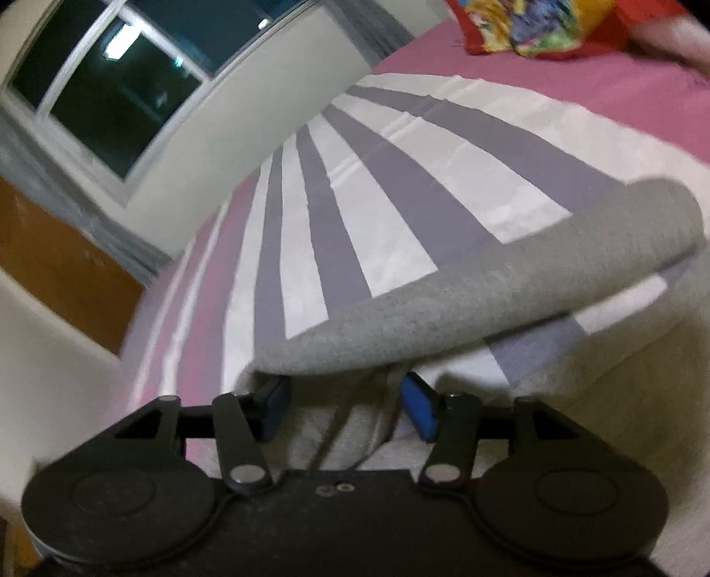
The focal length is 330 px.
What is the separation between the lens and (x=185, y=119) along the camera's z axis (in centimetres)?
149.4

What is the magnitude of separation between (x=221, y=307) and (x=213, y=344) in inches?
2.93

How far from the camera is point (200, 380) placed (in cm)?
38.2

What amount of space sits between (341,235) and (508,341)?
8.74 inches

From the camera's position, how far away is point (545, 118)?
0.23 m

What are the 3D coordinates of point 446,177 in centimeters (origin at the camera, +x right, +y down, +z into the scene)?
(8.2, -12.0, 27.3)

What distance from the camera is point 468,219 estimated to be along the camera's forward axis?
230 mm

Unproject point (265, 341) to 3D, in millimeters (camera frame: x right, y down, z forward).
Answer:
(-90, 29, 325)

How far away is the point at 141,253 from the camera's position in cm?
183.1

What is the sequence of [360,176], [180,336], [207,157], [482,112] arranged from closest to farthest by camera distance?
[482,112], [360,176], [180,336], [207,157]

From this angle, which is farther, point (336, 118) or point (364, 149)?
point (336, 118)

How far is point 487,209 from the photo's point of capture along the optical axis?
0.22 m

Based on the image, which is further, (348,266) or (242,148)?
(242,148)

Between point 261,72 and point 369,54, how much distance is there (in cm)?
58.6

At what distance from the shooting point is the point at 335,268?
1.021 ft

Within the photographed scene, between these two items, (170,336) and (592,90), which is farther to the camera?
(170,336)

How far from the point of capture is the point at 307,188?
1.645ft

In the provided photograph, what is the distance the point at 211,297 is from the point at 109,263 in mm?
2094

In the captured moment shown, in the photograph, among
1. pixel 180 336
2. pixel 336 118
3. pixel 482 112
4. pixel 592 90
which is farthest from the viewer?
pixel 336 118

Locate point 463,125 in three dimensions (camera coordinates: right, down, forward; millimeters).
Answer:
(117, -202, 308)

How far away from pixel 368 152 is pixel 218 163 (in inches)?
64.03

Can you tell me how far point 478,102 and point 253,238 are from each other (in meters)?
0.41

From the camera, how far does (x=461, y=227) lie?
0.755ft
